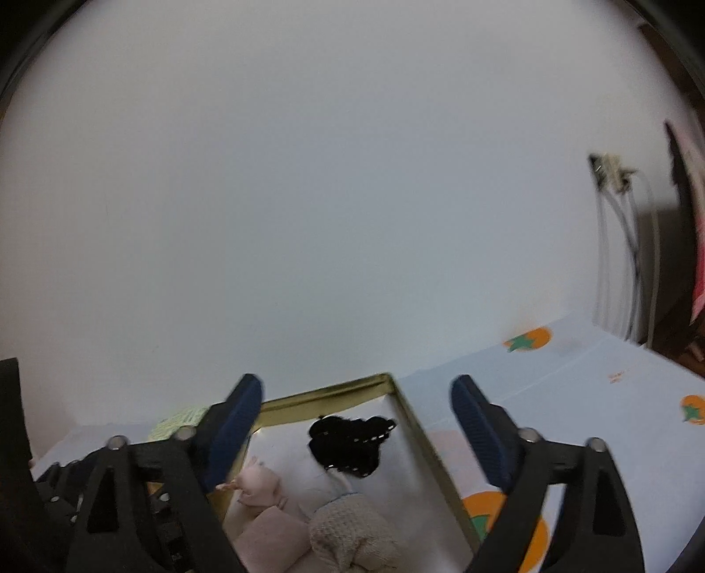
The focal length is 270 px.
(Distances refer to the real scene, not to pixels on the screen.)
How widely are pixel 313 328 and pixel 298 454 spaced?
0.531ft

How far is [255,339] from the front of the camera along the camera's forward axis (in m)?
0.340

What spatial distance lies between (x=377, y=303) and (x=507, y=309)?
20.6cm

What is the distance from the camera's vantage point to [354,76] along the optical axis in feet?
0.800

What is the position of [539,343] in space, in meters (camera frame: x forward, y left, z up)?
(0.347, -0.288, -0.065)

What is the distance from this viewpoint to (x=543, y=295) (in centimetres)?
36.6

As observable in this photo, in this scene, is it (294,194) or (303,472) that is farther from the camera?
(294,194)

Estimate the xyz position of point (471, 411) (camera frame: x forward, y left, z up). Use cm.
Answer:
(9.3, -4.6, -4.4)

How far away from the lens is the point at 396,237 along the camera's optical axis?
31.8cm

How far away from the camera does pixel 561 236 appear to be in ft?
1.096

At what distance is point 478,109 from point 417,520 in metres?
0.452

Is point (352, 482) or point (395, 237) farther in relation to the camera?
point (395, 237)

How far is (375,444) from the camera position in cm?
21.3

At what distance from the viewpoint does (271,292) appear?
1.068 ft

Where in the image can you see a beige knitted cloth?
[352,533]

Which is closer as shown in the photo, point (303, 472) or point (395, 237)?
point (303, 472)

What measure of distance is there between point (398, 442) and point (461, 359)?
18.5 cm

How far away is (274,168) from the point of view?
27.9cm
